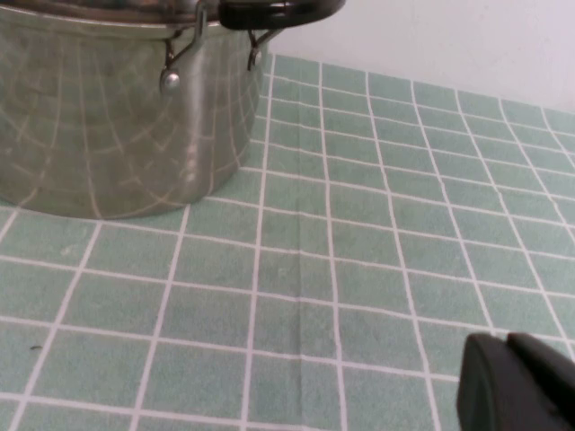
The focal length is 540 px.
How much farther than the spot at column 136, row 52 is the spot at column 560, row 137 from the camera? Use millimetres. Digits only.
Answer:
324
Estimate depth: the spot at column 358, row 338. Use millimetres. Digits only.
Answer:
324
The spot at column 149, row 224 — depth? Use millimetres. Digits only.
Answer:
356
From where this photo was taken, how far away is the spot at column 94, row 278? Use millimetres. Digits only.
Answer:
313
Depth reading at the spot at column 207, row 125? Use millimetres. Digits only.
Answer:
345
